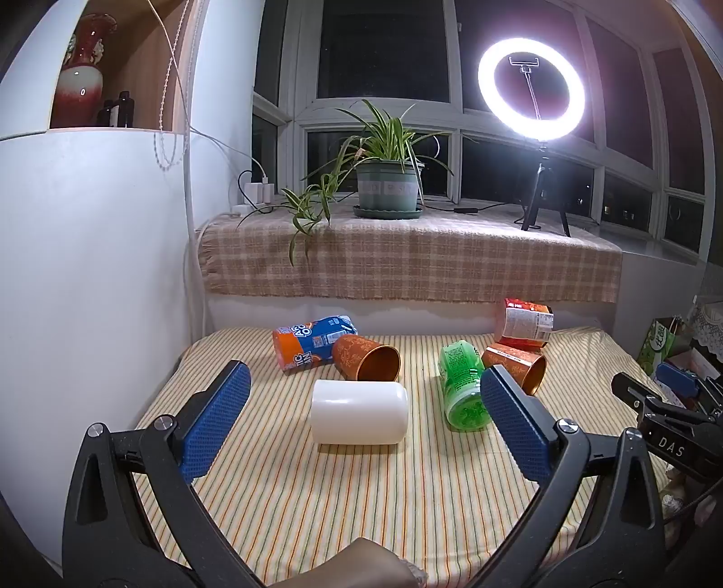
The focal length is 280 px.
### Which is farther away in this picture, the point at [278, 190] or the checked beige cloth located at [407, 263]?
The point at [278, 190].

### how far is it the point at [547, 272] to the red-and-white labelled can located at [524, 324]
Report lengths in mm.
137 mm.

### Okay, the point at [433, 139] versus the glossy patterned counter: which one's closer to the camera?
I can't find the glossy patterned counter in this picture.

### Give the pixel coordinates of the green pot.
[389, 181]

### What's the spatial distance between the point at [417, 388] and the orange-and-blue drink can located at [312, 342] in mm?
160 mm.

